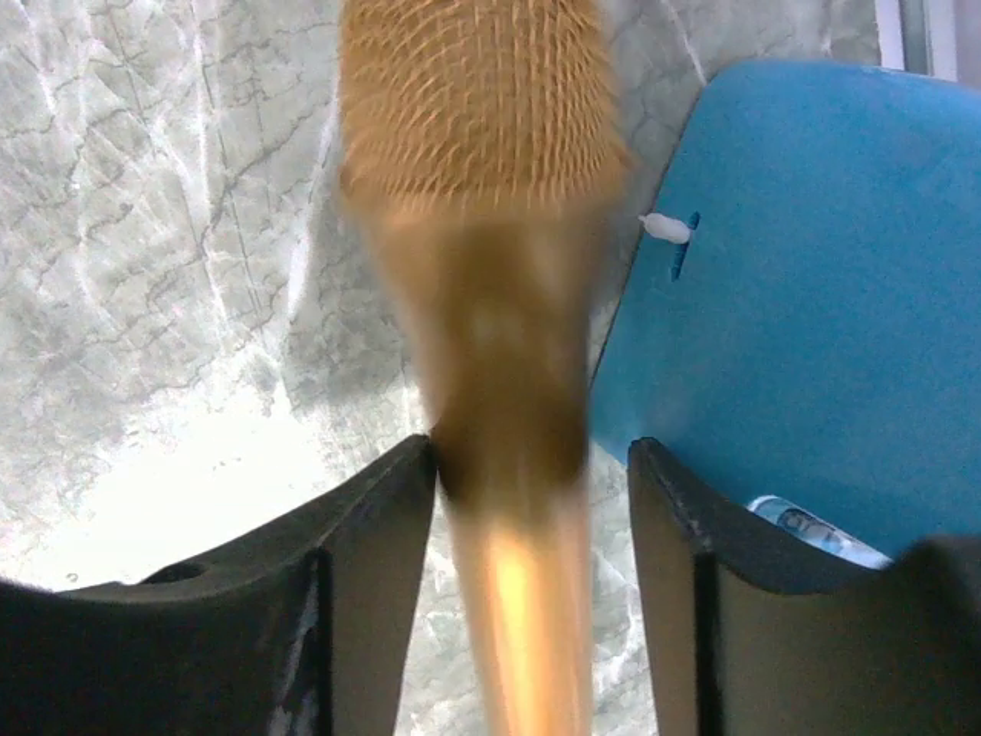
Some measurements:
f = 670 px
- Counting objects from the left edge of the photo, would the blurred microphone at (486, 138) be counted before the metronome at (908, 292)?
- yes
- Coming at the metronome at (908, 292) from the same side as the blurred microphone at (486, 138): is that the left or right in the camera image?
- left
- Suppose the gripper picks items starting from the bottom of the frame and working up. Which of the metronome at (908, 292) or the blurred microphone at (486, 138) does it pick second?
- the blurred microphone
